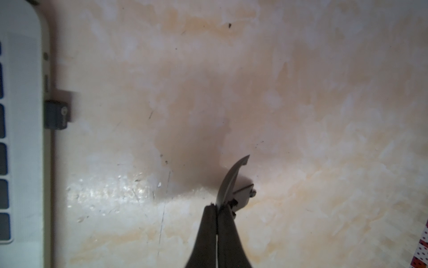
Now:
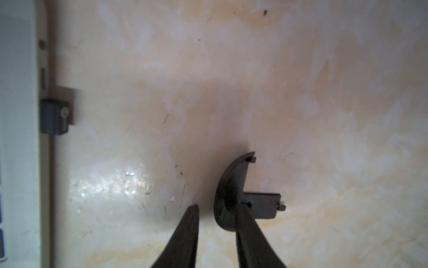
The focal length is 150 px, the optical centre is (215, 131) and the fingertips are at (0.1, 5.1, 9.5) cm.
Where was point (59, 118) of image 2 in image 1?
[59, 116]
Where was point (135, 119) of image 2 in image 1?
[124, 115]
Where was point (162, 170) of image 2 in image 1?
[149, 159]
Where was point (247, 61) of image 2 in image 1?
[218, 65]
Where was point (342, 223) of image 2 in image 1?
[313, 203]
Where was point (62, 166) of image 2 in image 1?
[61, 158]
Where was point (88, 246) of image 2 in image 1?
[85, 230]
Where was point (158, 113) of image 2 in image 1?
[143, 110]
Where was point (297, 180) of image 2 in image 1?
[269, 165]
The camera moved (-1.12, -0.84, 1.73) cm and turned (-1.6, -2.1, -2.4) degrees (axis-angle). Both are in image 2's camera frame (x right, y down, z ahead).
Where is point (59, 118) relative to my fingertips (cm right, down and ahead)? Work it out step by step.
Match in image 1: (59, 116)
Lens distortion: small
Without the rotation = (59, 116) rotated by (1.6, 2.1, 2.4) degrees = (70, 106)
Shift in y = 106 − 118 = -12 px
Pixels from centre = 106 − 131 = -25 px
Depth = (focal length × move down − pixels from centre × move ahead) / shift = (150 × (-0.84) − (-25) × 1.73) / (-12) = (-126 − (-43.25)) / (-12) = -82.75 / (-12) = 6.9 cm
Right of the camera = (x − centre x) × depth / focal length = (59 − 215) × 6.9 / 150 = -7.2 cm
Down from the camera = (y − centre y) × depth / focal length = (118 − 131) × 6.9 / 150 = -0.6 cm
From the fingertips = (right, down, depth) − fingertips = (-7.2, -0.6, 6.9) − (0.1, 5.1, 9.5) = (-7.3, -5.7, -2.6) cm
Would closing now pinch that exact spot? no
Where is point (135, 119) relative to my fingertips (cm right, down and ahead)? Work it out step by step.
Match in image 1: (124, 115)
Lens distortion: small
Without the rotation = (124, 115) rotated by (1.6, 2.1, 2.4) degrees = (132, 108)
Shift in y = 108 − 119 = -11 px
Pixels from centre = 108 − 131 = -23 px
Depth = (focal length × move down − pixels from centre × move ahead) / shift = (150 × (-0.84) − (-23) × 1.73) / (-11) = (-126 − (-39.79)) / (-11) = -86.21 / (-11) = 7.8 cm
Right of the camera = (x − centre x) × depth / focal length = (135 − 215) × 7.8 / 150 = -4.2 cm
Down from the camera = (y − centre y) × depth / focal length = (119 − 131) × 7.8 / 150 = -0.6 cm
From the fingertips = (right, down, depth) − fingertips = (-4.2, -0.6, 7.8) − (0.1, 5.1, 9.5) = (-4.3, -5.7, -1.7) cm
Would closing now pinch that exact spot? no
